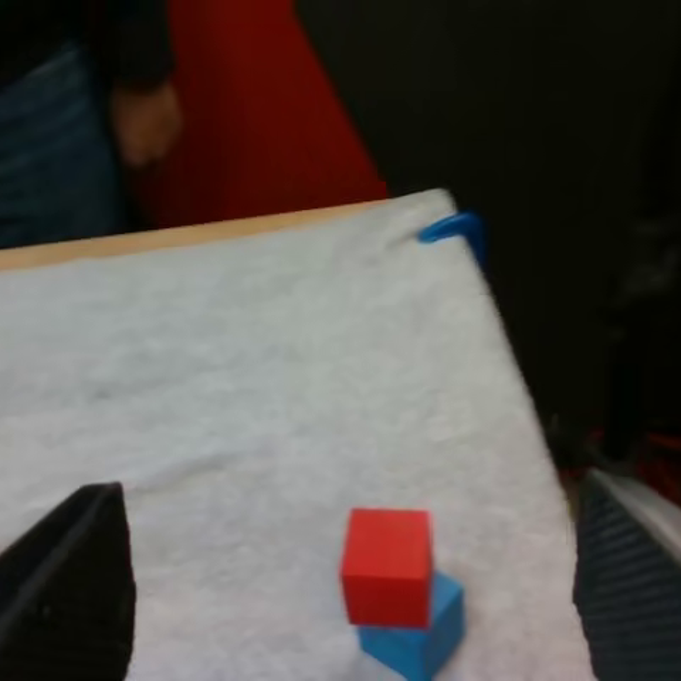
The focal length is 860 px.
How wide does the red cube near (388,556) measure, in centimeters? 4.1 cm
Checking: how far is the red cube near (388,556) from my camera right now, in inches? 15.7 in
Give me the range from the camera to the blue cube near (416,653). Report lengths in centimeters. 41.0 cm
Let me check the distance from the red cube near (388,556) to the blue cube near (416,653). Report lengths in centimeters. 5.2 cm
